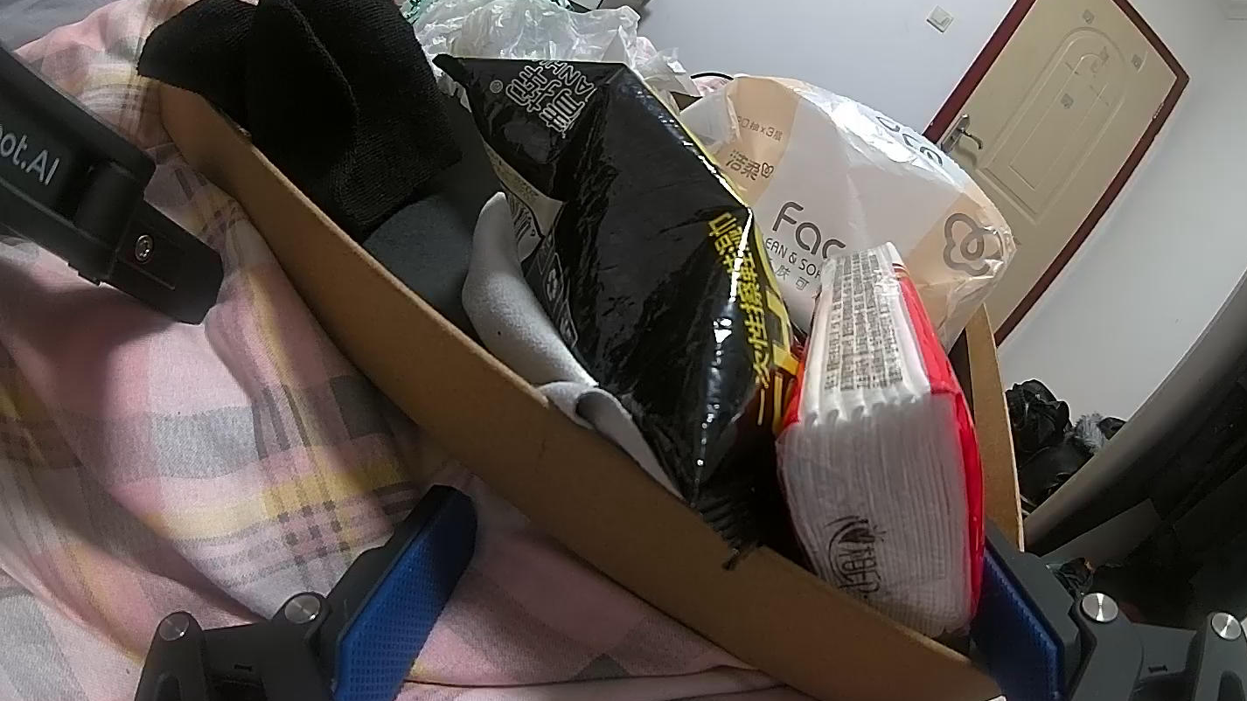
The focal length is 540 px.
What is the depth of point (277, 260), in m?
0.114
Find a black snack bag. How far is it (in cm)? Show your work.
Location: (644, 256)
Edge pixels: (560, 330), (749, 211)
Size in the image = √((749 - 560)² + (330 - 211)²) = 223 px
True size ≈ 4.4 cm
Depth = focal length × true size / size in the image = 540 × 4.4 / 223 = 10.7 cm
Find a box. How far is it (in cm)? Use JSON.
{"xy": [775, 615], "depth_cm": 9.4}
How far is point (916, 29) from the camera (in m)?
1.942
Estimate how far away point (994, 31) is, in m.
1.850
